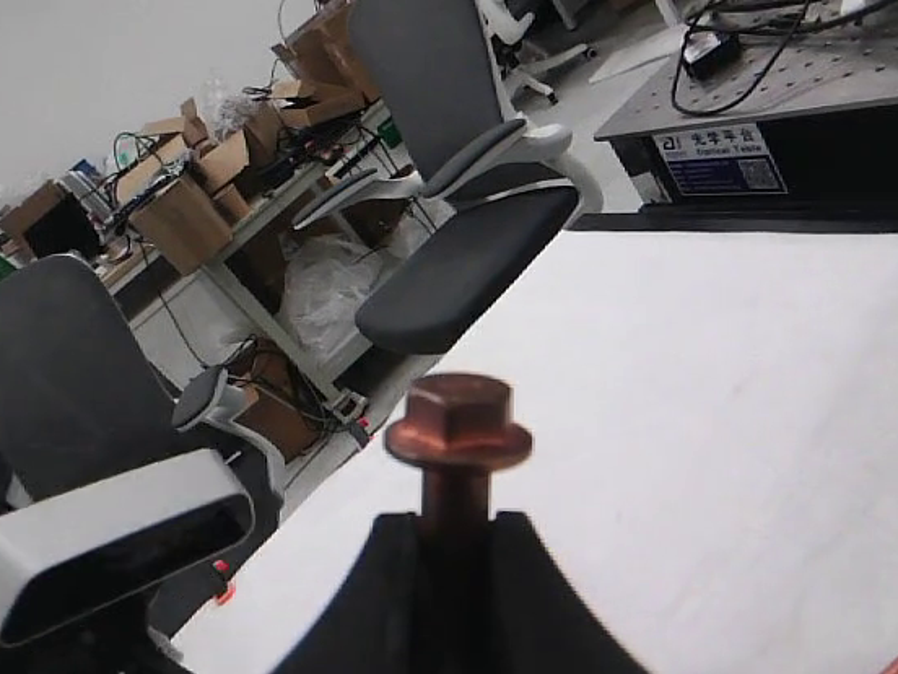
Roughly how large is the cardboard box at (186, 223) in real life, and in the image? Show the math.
Actual size: about 17.9 cm
Edge pixels: (158, 248), (212, 202)
Apparent size = sqrt((212 - 158)^2 + (248 - 202)^2) = 71 px
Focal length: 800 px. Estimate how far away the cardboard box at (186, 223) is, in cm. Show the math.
Distance = focal length * actual size / apparent size = 800 * 17.9 / 71 = 201.7 cm
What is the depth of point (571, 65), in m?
3.724
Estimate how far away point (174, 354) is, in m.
2.611
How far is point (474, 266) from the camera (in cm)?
156.3
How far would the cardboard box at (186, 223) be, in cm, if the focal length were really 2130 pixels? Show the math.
Distance = focal length * actual size / apparent size = 2130 * 17.9 / 71 = 537.0 cm
